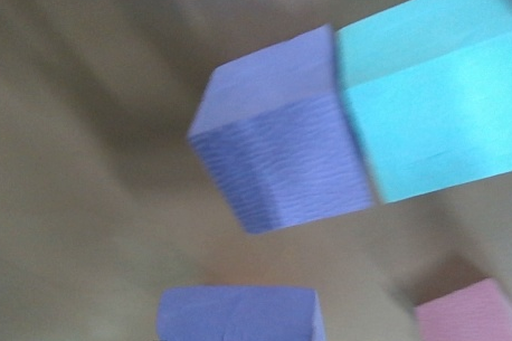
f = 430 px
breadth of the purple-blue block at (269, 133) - 6 centimeters
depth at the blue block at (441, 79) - 15 centimeters
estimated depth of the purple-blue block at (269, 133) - 17 centimeters
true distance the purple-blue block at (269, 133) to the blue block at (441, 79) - 6 centimeters
